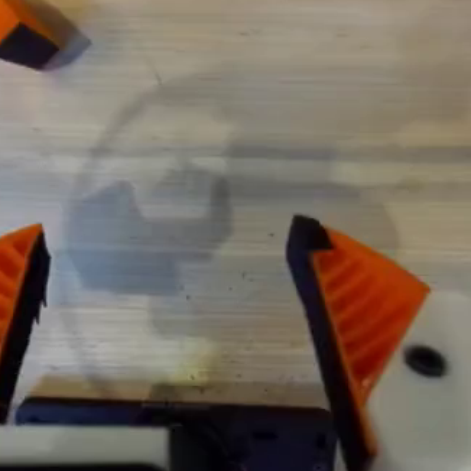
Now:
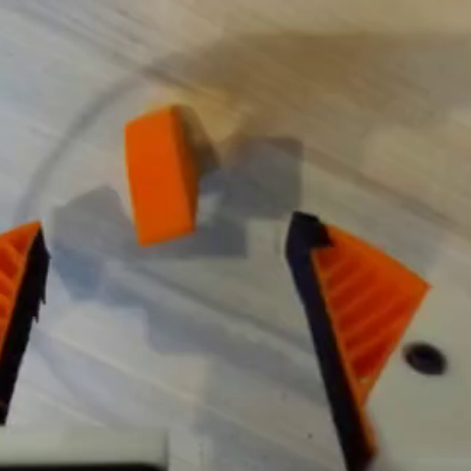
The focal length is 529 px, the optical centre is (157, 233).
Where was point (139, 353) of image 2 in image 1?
[93, 228]
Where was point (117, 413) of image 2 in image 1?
[101, 293]
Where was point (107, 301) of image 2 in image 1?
[45, 193]
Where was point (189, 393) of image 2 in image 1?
[152, 245]
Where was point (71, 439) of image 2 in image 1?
on the gripper
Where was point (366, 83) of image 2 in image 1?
out of view
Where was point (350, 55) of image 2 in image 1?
out of view
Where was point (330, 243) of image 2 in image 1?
on the gripper
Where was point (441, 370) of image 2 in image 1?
on the gripper
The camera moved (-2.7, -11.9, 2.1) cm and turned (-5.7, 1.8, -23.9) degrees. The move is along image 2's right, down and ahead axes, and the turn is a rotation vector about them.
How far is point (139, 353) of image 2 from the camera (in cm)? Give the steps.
In image 1: (93, 228)
Lens distortion: small
Without the rotation = (93, 228) rotated by (5.7, -1.8, 23.9) degrees = (94, 147)
Parallax in y = 147 - 353 = -206 px
Pixels from centre = 147 - 233 = -86 px
Depth = (focal length * move down - pixels from centre * move ahead) / parallax = (529 * (-11.9) - (-86) * 2.1) / (-206) = (-6295.1 - (-180.6)) / (-206) = -6114.5 / (-206) = 29.7 cm
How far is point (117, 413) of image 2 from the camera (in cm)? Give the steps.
In image 1: (101, 293)
Lens distortion: small
Without the rotation = (101, 293) rotated by (5.7, -1.8, 23.9) degrees = (76, 211)
Parallax in y = 211 - 413 = -202 px
Pixels from centre = 211 - 233 = -22 px
Depth = (focal length * move down - pixels from centre * move ahead) / parallax = (529 * (-11.9) - (-22) * 2.1) / (-202) = (-6295.1 - (-46.2)) / (-202) = -6248.9 / (-202) = 30.9 cm
